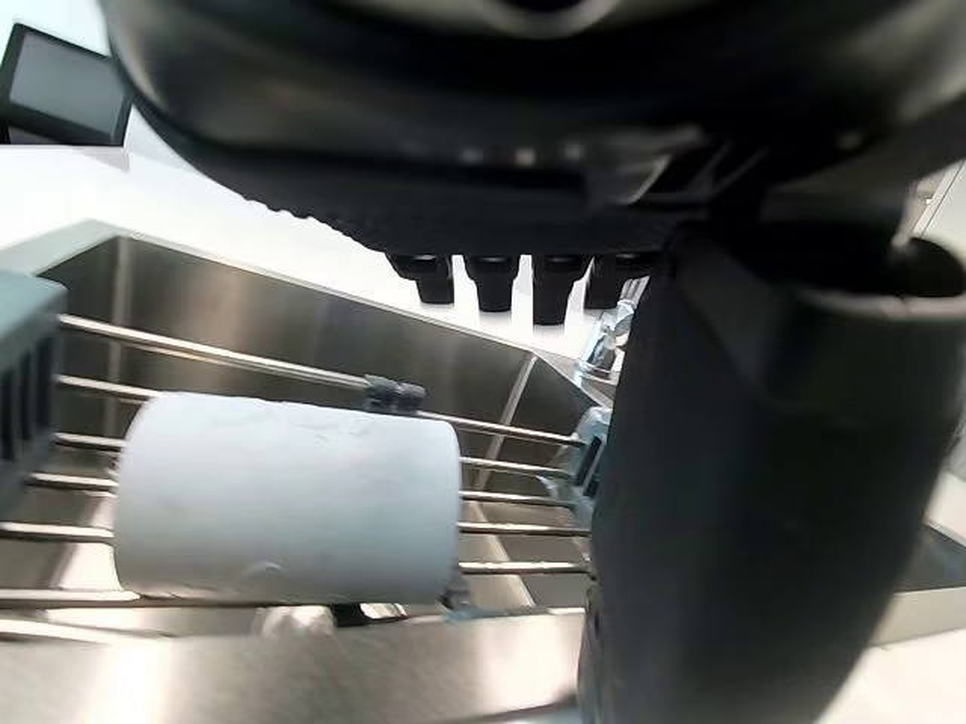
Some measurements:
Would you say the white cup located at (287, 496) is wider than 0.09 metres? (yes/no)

No

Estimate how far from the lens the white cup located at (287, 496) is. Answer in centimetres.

Approximately 14.9 centimetres

